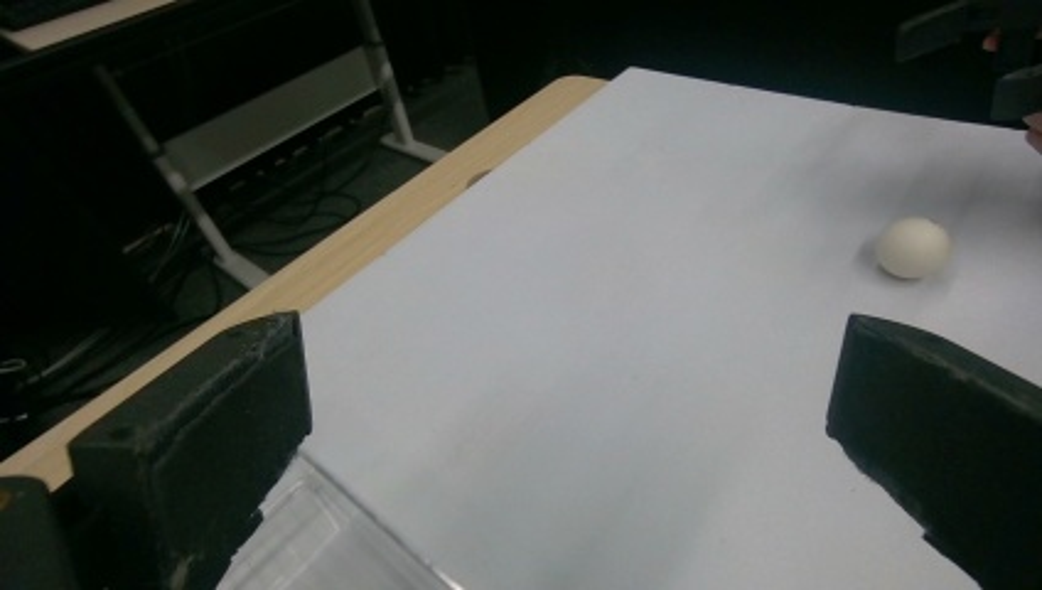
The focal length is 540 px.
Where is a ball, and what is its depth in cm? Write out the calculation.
Location: (915, 249)
Endpoints: (890, 228), (933, 271)
Span in pixels = √((933 - 890)² + (271 - 228)²) = 61 px
Real span ≈ 3.7 cm
Distance from the camera = focal length · real span / span in pixels = 540 · 3.7 / 61 = 32.8 cm
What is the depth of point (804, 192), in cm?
43.9
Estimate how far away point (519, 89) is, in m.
1.533
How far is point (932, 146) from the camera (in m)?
0.455
